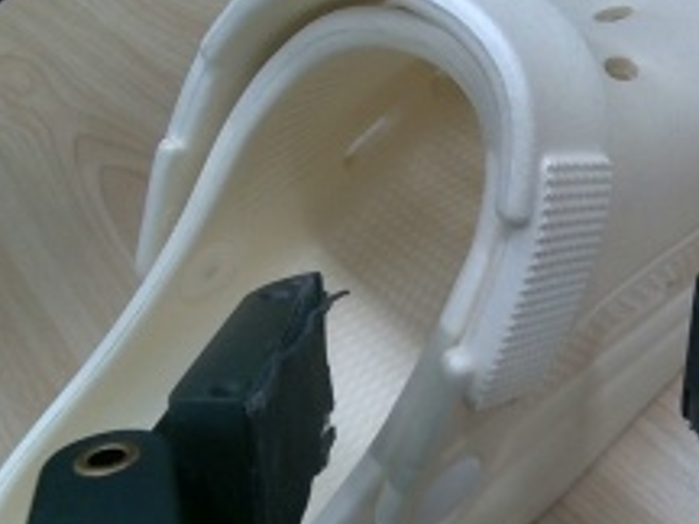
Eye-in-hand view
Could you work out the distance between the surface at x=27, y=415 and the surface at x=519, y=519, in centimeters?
Roughly 16.4cm.
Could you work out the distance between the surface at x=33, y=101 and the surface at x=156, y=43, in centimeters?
Roughly 6.2cm.
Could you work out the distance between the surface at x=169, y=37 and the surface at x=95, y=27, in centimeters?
Roughly 5.1cm.
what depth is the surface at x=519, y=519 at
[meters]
It's roughly 0.147m from the lens.
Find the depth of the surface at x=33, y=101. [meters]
The camera is 0.336m from the surface at x=33, y=101.
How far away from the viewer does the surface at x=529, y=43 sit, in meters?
Depth: 0.092m.
